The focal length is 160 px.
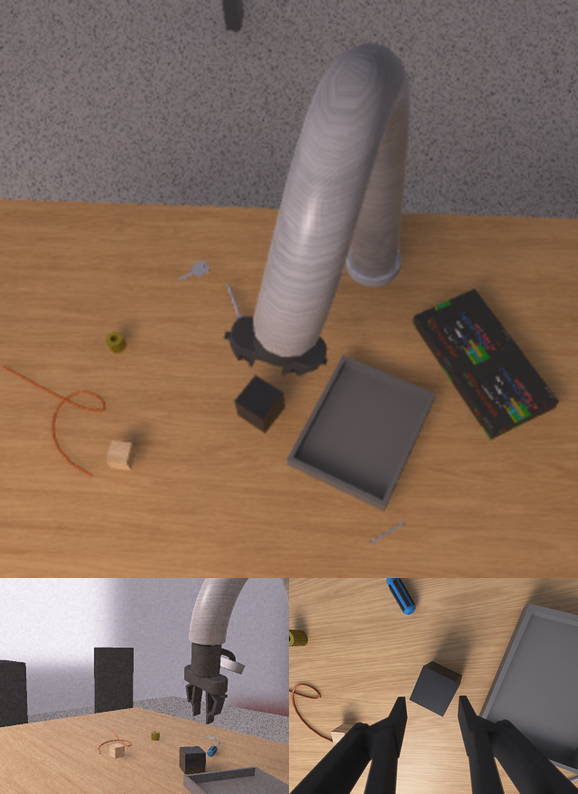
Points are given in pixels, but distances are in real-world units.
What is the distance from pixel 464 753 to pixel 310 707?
0.312 metres

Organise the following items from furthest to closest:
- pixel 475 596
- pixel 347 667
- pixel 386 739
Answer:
pixel 347 667
pixel 475 596
pixel 386 739

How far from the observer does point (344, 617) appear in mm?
256

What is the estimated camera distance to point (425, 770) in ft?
0.996

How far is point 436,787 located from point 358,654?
28.1cm

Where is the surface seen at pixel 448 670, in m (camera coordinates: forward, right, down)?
(0.231, 0.022, -0.022)

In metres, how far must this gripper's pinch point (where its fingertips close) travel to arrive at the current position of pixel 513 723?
0.171

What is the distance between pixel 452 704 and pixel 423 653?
0.299ft

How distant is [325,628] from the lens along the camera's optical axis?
269mm

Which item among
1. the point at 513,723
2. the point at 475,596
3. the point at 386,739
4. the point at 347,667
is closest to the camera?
the point at 386,739

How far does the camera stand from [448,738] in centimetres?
27.4

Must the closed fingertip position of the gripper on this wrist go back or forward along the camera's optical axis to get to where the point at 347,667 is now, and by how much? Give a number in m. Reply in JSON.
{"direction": "forward", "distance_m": 0.157}

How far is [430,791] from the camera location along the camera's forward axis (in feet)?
1.036

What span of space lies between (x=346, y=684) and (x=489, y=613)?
0.258 meters

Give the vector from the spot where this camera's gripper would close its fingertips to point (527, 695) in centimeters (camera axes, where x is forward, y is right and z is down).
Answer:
(10.1, 13.1, -0.3)

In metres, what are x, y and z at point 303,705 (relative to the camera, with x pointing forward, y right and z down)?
(0.326, -0.260, 0.039)

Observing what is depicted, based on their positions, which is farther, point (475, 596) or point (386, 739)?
point (475, 596)

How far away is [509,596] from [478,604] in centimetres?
3.8

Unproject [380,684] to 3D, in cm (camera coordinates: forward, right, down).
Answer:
(27.4, -8.9, -0.3)

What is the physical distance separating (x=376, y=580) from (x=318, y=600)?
0.351ft

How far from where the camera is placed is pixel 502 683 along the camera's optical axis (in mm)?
228

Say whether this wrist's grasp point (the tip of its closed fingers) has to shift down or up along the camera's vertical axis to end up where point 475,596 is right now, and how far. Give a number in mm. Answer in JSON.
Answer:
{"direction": "up", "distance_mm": 131}

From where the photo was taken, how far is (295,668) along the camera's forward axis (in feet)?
1.002

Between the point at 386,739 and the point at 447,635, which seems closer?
the point at 386,739

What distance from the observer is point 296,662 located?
0.301 metres

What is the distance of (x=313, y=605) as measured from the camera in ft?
0.860
